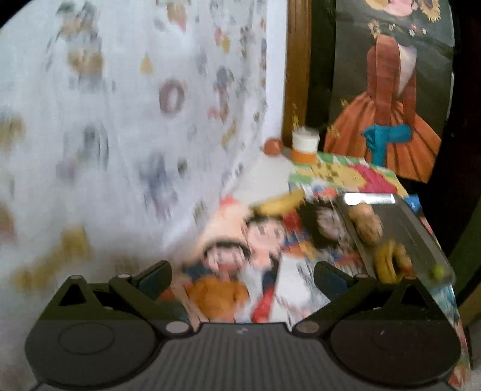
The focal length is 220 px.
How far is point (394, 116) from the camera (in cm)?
73.9
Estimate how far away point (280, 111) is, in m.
0.695
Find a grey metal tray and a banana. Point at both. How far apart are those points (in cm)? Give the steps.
Grey metal tray: at (401, 226), depth ≈ 40.2 cm
Banana: at (279, 205), depth ≈ 42.8 cm
Difference in the image plane ≈ 28.5 cm
Depth difference = 42.8 - 40.2 = 2.6 cm
Straight-line distance = √(difference in the image plane² + depth difference²) = √(28.5² + 2.6²) = 28.6 cm
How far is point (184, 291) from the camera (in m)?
0.275
